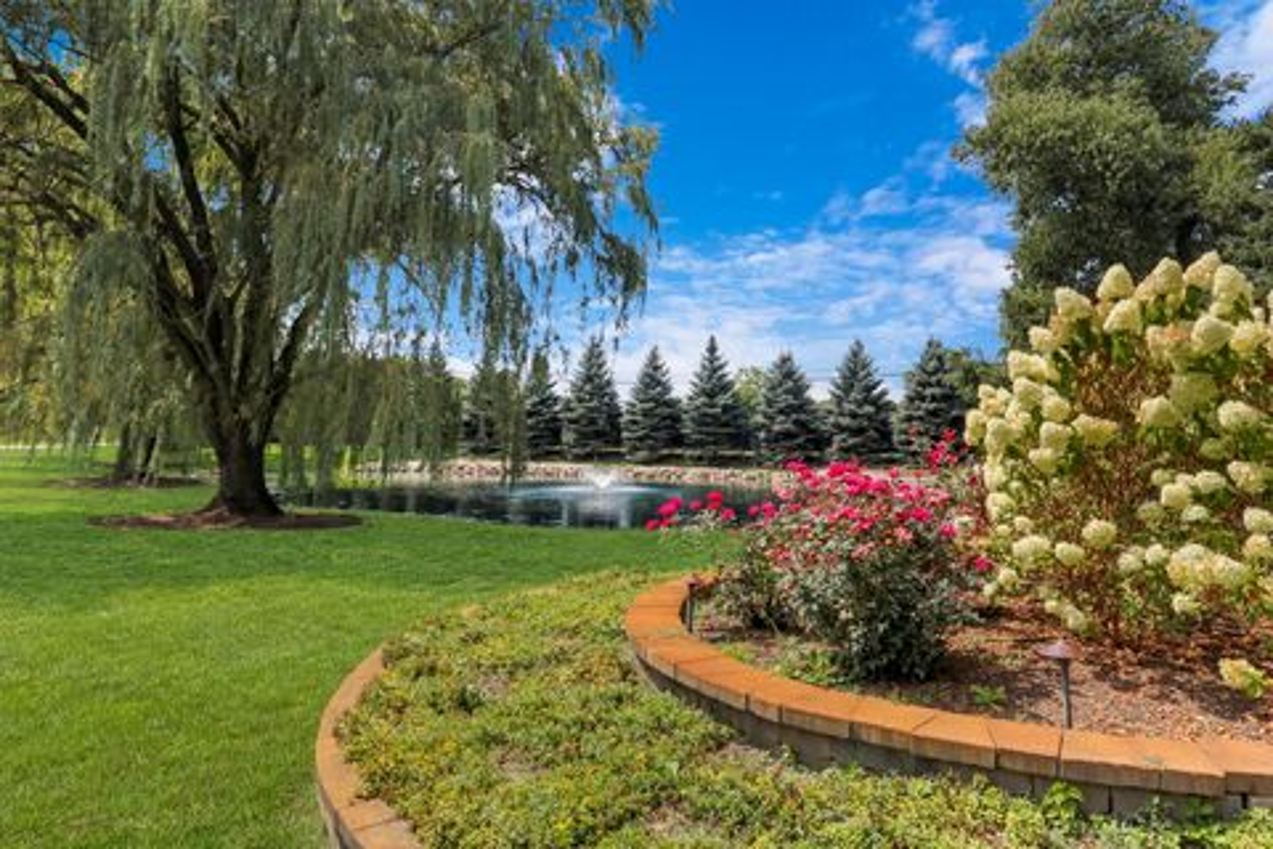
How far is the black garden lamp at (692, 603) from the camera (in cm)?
339.1
